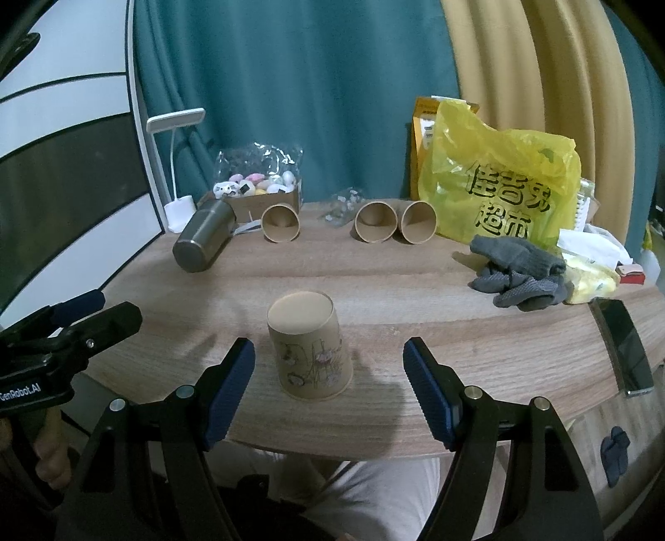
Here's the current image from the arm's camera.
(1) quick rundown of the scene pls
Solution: A wood-grain table with a curved edge stands in front of teal and beige curtains, with one paper cup upright near the front and three more lying on their sides further back. Also on it are a grey metal tumbler, a small white lamp, a box with a clear bag of small egg-like items, a yellow plastic bag, grey gloves and a phone. The two gripper fingers are open at the bottom of the view, and a person's legs show under the table.
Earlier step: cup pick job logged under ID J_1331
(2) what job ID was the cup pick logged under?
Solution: The cup pick was logged under J_1331.
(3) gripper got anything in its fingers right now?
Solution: Nothing, it's open and empty.
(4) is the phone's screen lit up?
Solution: No, the phone's screen is dark.
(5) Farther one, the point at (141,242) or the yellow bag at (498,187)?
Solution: The point at (141,242)
